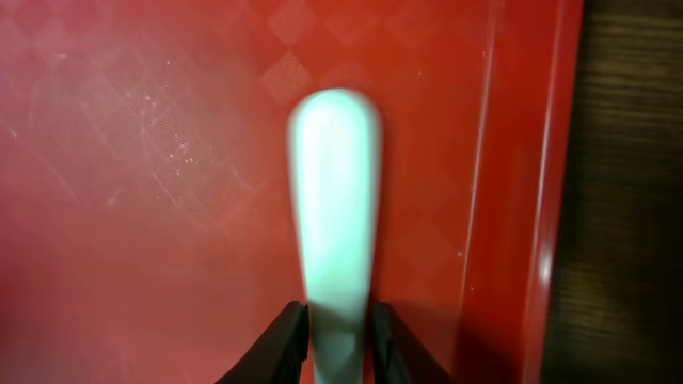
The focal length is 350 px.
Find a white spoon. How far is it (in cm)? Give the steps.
Location: (335, 147)
Endpoints: (298, 236), (374, 236)
Size in the image = 374 − 298 = 76 px
Real size ≈ 2.2 cm
Depth = focal length × real size / size in the image = 350 × 2.2 / 76 = 10.1 cm
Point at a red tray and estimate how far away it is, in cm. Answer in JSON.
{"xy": [153, 85], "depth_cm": 10.8}
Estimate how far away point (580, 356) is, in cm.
9.3
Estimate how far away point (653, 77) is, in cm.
9.0
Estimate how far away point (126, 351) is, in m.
0.11
